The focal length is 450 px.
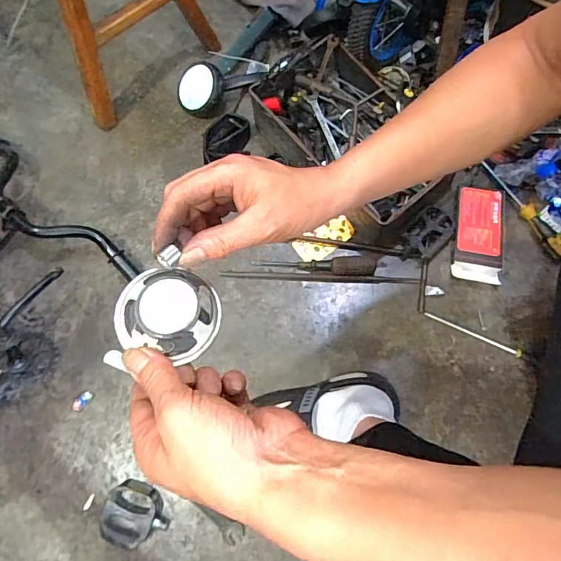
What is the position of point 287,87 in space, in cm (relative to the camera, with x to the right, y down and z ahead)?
(1.5, -36.9, 79.4)

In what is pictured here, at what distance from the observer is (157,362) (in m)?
0.32

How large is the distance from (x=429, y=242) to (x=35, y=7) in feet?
3.39

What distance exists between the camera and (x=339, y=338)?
771mm

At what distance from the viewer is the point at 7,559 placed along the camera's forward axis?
72.5cm

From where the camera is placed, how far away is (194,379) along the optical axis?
1.082 ft

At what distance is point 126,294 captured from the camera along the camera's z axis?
341 mm

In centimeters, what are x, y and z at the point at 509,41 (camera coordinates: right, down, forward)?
(19.4, -20.2, 33.9)

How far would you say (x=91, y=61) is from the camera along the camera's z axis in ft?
2.41

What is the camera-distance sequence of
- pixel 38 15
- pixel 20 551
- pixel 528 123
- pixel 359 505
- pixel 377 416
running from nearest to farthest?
1. pixel 359 505
2. pixel 528 123
3. pixel 377 416
4. pixel 20 551
5. pixel 38 15

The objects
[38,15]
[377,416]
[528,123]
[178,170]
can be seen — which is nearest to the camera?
[528,123]

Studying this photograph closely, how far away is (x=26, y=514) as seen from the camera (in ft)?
2.41

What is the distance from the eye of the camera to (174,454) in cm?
28.3

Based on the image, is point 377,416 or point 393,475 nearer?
point 393,475

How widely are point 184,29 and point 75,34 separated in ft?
1.08

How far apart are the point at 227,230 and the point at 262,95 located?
567 millimetres

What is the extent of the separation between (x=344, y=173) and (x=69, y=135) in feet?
2.46

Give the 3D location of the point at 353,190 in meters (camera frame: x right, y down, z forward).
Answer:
(0.058, -0.074, 0.346)

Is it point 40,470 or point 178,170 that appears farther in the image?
point 178,170

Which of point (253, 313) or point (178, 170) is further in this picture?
point (178, 170)

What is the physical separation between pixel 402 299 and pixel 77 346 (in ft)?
1.81

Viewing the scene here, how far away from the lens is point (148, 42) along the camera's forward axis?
0.94 metres

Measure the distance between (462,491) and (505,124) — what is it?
274 millimetres
